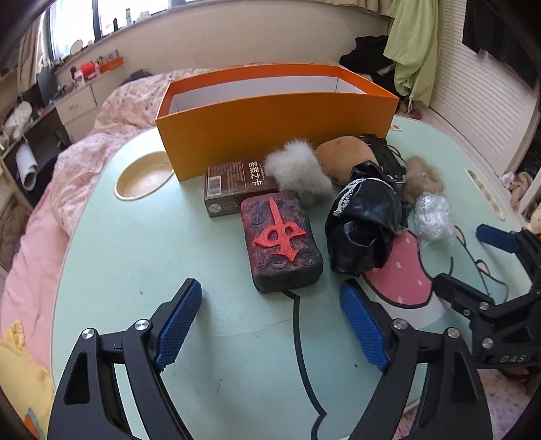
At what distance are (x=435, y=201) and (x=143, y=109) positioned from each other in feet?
3.038

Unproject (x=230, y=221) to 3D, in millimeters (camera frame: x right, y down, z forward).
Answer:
(-28, -4, 150)

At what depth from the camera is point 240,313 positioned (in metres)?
0.112

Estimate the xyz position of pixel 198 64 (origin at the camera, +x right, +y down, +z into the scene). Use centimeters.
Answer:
(-46.2, -106.6, 99.8)

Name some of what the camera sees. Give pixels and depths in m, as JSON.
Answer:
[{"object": "green table", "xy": [152, 271], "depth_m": 0.126}, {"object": "brown card box", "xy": [233, 188], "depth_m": 0.142}, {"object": "orange box", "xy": [277, 122], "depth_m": 0.156}, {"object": "dark red block", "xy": [281, 242], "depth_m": 0.107}, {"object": "white fur puff", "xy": [299, 171], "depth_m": 0.127}, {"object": "tan fur puff", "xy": [423, 179], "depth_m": 0.140}]

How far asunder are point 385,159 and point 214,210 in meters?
0.154

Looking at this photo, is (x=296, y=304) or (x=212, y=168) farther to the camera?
(x=212, y=168)

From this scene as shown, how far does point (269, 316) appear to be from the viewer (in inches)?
4.37

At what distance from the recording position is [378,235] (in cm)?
9.5

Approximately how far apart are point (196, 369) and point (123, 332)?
0.050m

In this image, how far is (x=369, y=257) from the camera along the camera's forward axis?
98mm

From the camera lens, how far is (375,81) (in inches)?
34.84

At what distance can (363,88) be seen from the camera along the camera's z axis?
0.680ft

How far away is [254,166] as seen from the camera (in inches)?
6.11

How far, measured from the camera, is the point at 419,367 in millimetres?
82

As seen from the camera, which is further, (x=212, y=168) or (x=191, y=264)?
(x=212, y=168)

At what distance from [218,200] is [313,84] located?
236 mm
